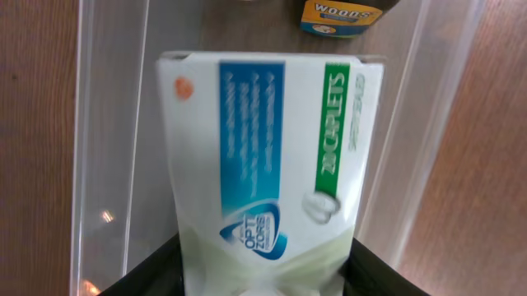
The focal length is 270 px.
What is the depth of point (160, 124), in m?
0.207
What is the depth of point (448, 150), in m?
0.184
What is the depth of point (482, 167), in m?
0.183
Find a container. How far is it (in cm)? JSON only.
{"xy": [417, 39], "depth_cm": 17.3}
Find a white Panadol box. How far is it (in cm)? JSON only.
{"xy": [269, 113], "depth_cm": 6.3}
